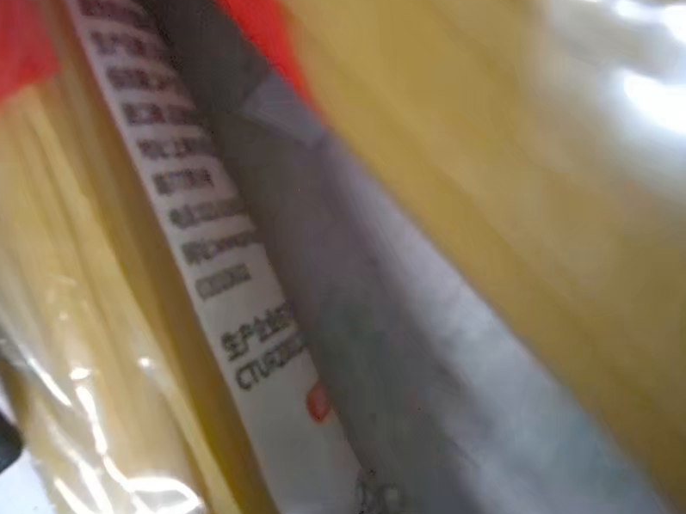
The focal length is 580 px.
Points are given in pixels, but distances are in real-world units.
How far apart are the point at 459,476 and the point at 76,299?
60mm

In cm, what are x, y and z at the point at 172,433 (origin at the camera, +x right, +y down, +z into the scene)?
(-2.0, 2.0, 6.6)

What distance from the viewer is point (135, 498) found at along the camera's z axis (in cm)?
6.7

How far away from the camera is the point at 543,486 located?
8.3 cm

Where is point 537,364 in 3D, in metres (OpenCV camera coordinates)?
(0.025, 0.014, 0.080)

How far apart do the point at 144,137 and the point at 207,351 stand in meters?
0.027

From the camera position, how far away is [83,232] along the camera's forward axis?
68 millimetres

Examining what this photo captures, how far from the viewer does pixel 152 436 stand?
0.066 m

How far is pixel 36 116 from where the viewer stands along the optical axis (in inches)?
2.69

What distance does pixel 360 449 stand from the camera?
0.097 meters

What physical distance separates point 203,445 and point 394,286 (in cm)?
3.7

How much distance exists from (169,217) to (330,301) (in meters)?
0.032

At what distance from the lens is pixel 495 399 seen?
0.084m

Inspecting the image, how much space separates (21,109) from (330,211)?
45mm

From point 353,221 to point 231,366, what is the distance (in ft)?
0.098

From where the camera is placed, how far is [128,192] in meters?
0.070

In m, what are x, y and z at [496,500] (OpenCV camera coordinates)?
(0.022, 0.034, 0.086)

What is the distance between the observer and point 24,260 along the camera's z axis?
7.0 centimetres
